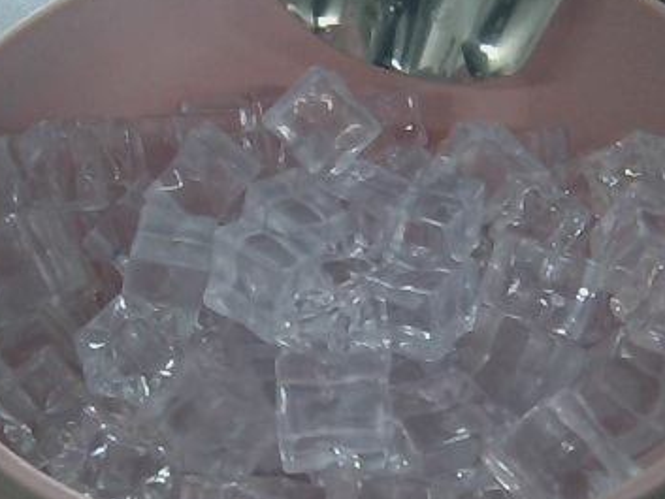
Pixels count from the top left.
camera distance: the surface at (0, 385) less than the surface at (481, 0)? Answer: yes
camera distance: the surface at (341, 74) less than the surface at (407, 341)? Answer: no
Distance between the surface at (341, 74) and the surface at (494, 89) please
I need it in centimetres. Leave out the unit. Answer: 4.6
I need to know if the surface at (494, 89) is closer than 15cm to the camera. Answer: no
